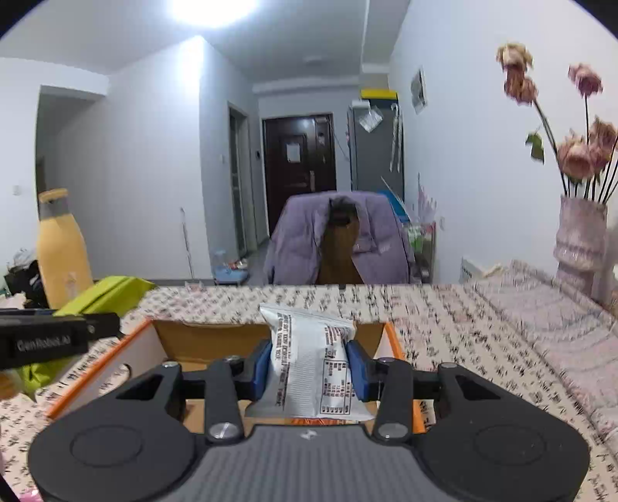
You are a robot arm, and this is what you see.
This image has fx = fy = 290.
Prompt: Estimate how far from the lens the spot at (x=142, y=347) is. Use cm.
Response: About 33.5cm.

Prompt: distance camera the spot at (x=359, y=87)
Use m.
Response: About 3.760m.

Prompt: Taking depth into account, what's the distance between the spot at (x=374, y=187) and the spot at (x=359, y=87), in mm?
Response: About 2242mm.

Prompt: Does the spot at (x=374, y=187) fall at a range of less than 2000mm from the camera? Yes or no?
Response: No.

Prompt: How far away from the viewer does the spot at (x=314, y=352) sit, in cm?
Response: About 12.3cm.

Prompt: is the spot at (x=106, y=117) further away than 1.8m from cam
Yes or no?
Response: Yes.

